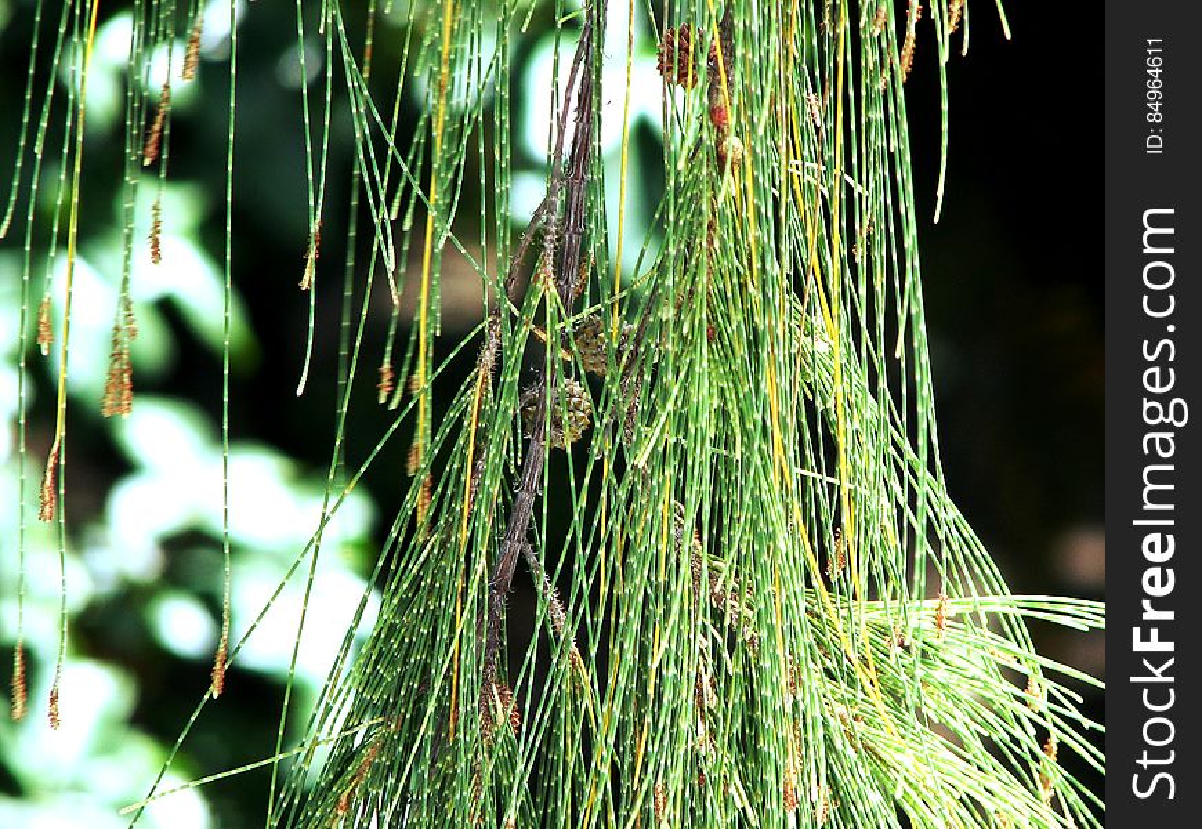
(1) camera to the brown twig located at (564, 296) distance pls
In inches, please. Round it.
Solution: Around 21 in.
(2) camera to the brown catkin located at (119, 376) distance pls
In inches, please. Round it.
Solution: Around 18 in.
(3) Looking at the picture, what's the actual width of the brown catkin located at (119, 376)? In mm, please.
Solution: The brown catkin located at (119, 376): about 6 mm.
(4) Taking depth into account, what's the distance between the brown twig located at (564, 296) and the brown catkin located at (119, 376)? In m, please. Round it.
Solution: I get 0.13 m.
